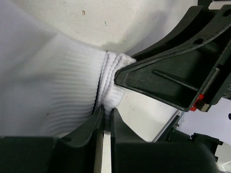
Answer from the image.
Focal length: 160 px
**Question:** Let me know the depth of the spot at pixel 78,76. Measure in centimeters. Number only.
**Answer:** 12.8

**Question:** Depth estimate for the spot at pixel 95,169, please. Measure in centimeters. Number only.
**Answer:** 8.0

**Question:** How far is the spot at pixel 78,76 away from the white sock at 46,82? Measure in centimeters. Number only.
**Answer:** 2.8

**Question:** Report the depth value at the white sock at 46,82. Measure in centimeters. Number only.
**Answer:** 10.7

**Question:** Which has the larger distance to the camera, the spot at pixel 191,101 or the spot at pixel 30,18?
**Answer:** spot at pixel 191,101

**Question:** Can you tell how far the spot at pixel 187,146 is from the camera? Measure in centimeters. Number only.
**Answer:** 3.3

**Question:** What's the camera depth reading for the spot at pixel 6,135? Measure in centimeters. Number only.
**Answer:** 9.6

